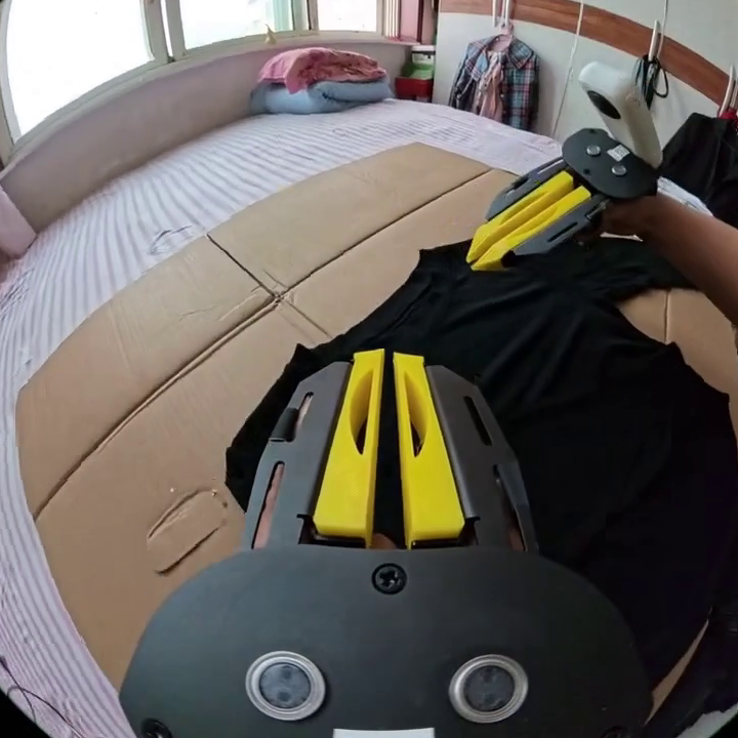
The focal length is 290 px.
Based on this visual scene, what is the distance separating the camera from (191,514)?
0.894 ft

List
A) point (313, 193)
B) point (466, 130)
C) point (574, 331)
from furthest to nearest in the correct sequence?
point (466, 130) > point (313, 193) > point (574, 331)

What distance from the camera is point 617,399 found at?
0.310m

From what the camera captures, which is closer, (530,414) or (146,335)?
(530,414)

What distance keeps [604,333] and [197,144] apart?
6.094 feet

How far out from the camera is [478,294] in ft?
1.380

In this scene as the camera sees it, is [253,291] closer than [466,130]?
Yes

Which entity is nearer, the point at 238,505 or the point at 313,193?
the point at 238,505

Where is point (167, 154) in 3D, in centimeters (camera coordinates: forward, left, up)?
(106.1, 111.0, 113.9)

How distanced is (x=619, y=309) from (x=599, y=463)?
1.041 ft

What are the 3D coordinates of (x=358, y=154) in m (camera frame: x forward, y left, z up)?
(0.803, 0.042, 0.716)

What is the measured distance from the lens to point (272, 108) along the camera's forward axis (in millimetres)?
1225

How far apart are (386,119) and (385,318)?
4.381 ft

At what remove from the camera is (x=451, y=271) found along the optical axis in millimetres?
447

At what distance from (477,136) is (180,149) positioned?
1.518 m

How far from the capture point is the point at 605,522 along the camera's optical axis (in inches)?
9.27

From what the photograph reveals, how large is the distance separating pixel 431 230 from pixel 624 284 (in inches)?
16.57

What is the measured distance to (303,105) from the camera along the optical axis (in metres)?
1.137

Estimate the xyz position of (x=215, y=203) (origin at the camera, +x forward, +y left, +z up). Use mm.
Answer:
(672, 441, 463)

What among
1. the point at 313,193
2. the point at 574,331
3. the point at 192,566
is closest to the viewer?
the point at 192,566

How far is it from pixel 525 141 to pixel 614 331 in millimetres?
1219

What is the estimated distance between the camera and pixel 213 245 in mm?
519

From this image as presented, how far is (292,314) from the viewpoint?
1.385ft
